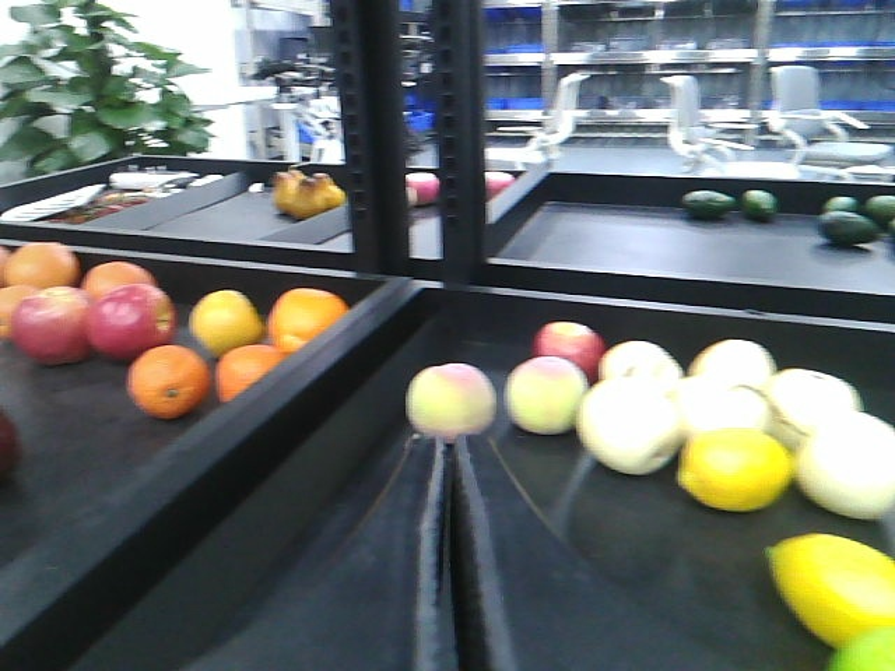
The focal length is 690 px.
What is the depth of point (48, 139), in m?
2.66
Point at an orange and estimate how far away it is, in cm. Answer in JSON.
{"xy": [169, 378], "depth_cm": 68.9}
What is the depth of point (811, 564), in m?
0.43
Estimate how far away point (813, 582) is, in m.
0.42
